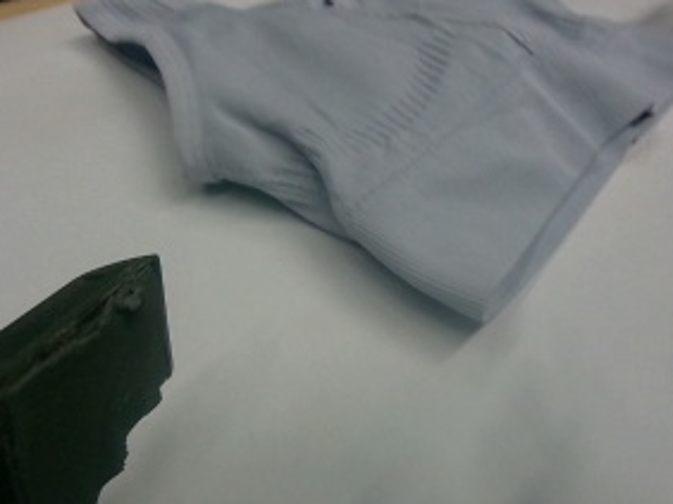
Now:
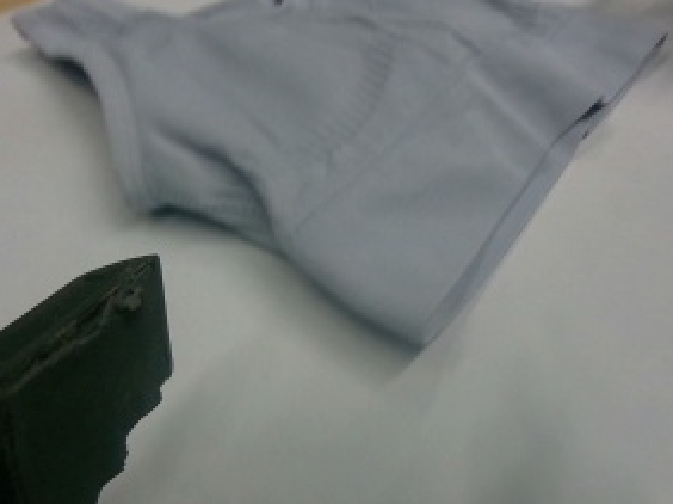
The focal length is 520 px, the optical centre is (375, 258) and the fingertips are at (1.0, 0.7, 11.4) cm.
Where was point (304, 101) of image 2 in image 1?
[361, 88]
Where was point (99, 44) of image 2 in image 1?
[162, 27]
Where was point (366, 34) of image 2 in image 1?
[422, 30]
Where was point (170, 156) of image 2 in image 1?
[231, 130]
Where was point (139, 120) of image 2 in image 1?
[201, 96]
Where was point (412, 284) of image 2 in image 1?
[470, 264]
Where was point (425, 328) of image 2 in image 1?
[485, 307]
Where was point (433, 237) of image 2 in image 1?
[488, 223]
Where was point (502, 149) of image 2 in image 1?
[554, 146]
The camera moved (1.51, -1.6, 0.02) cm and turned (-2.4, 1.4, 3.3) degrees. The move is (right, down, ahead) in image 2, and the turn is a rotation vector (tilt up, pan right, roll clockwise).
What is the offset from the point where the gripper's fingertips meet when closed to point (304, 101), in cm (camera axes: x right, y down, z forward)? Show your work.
Same point in image 1: (361, 88)
Lens distortion: small
Without the rotation = (361, 88) rotated by (2.4, -1.4, -3.3) degrees = (337, 65)
Shift in y = 65 − 101 = -36 px
Pixels from centre = 65 − 258 = -193 px
Depth = (focal length × move down − pixels from centre × move ahead) / shift = (520 × (-1.6) − (-193) × 0.02) / (-36) = (-832 − (-3.86)) / (-36) = -828.14 / (-36) = 23.0 cm
Right of the camera = (x − centre x) × depth / focal length = (304 − 375) × 23.0 / 520 = -3.1 cm
Down from the camera = (y − centre y) × depth / focal length = (101 − 258) × 23.0 / 520 = -6.9 cm
Offset = (right, down, depth) − fingertips = (-3.1, -6.9, 23.0) − (1.0, 0.7, 11.4) = (-4.1, -7.6, 11.6) cm
Between the fingers? no
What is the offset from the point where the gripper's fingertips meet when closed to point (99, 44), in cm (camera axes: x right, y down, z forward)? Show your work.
Same point in image 1: (162, 27)
Lens distortion: small
Without the rotation = (162, 27) rotated by (2.4, -1.4, -3.3) degrees = (129, 11)
Shift in y = 11 − 44 = -33 px
Pixels from centre = 11 − 258 = -247 px
Depth = (focal length × move down − pixels from centre × move ahead) / shift = (520 × (-1.6) − (-247) × 0.02) / (-33) = (-832 − (-4.94)) / (-33) = -827.06 / (-33) = 25.1 cm
Right of the camera ≈ -13.5 cm
Down from the camera ≈ -10.5 cm
Offset = (right, down, depth) − fingertips = (-13.5, -10.5, 25.1) − (1.0, 0.7, 11.4) = (-14.5, -11.2, 13.7) cm
Between the fingers? no
